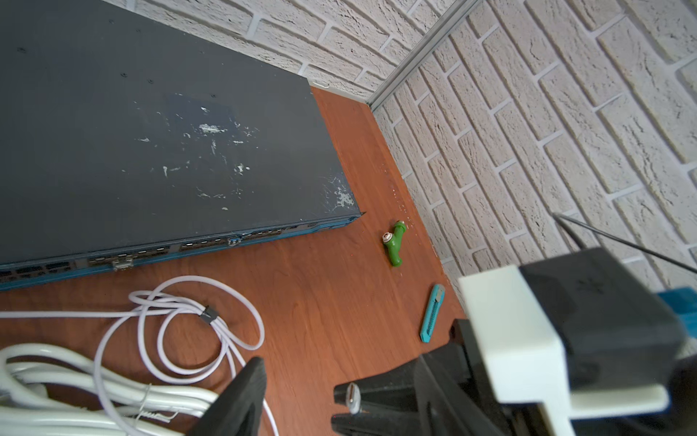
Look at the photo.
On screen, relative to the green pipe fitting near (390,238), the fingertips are lower.
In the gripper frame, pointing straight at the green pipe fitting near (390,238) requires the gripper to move down.
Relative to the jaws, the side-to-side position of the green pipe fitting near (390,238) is 96 mm right.
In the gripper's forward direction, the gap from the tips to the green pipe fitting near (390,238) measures 369 mm.
